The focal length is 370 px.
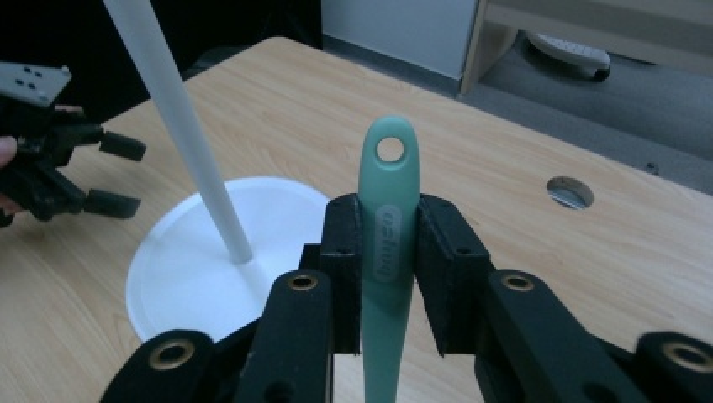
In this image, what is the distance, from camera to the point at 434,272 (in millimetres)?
86

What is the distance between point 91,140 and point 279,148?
0.641ft

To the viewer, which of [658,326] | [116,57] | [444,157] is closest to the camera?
[658,326]

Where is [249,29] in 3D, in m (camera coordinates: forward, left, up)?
(1.712, 0.499, 0.809)

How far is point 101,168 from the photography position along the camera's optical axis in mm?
438

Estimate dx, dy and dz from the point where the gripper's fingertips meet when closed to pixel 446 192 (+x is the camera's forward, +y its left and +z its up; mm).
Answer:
(293, -91, 16)

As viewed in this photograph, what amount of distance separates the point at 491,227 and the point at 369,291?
11.39 inches

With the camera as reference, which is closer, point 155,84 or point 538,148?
point 155,84

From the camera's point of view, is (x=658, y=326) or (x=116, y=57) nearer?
(x=658, y=326)

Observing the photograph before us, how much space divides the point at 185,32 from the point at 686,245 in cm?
168.7

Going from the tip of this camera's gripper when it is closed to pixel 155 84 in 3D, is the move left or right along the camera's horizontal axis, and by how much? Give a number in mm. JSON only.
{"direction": "left", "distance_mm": 116}

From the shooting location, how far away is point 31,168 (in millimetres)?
302

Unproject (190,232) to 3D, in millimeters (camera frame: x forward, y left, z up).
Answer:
(361, 163, -31)

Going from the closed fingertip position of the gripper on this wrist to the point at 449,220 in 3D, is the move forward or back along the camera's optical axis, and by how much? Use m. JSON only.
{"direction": "back", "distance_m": 0.022}

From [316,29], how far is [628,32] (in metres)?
1.214

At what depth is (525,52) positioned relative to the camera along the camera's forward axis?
1.809 metres

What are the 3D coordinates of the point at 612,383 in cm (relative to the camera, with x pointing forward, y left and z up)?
(4.8, -3.4, -2.4)

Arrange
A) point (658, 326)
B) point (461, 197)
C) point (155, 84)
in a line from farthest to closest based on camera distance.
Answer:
point (461, 197) → point (658, 326) → point (155, 84)

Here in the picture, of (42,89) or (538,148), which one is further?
(538,148)

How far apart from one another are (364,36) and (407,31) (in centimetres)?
24.2

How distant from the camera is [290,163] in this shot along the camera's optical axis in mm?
440

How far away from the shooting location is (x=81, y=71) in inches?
48.18

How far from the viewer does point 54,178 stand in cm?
30.3

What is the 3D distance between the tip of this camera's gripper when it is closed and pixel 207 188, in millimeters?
187

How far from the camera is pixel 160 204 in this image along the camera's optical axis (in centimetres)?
39.9

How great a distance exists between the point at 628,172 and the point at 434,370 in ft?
1.102

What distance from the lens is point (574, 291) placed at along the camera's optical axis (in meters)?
0.324
